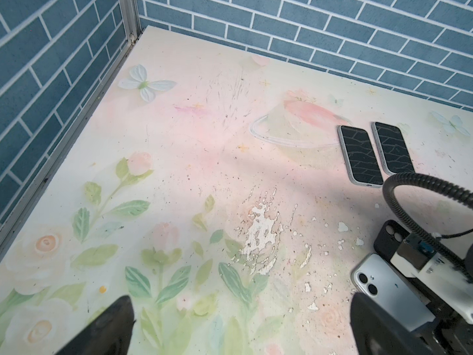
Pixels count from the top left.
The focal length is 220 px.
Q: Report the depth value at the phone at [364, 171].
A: approximately 46.5cm
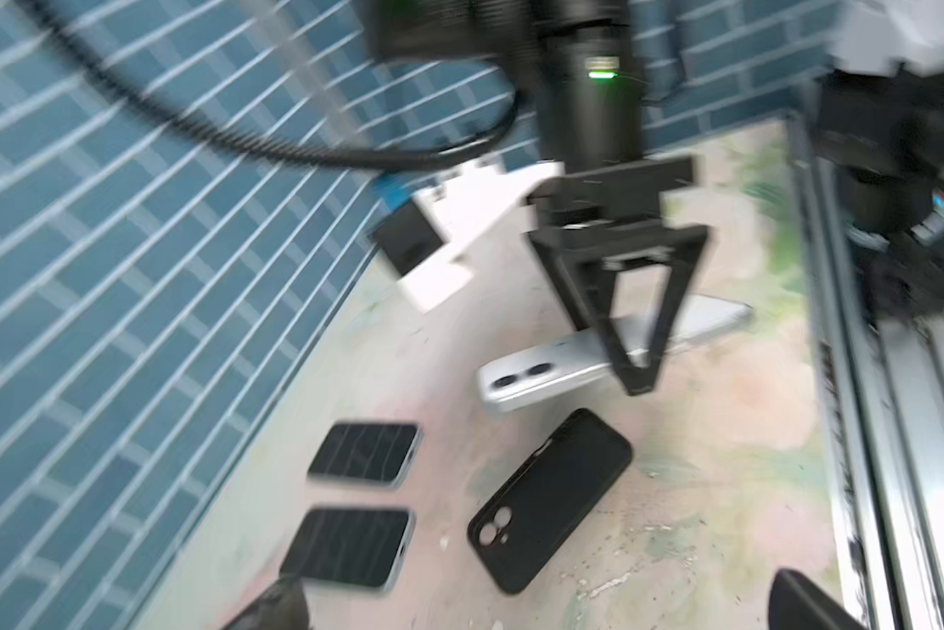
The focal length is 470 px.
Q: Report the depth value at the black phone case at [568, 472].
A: approximately 40.9cm
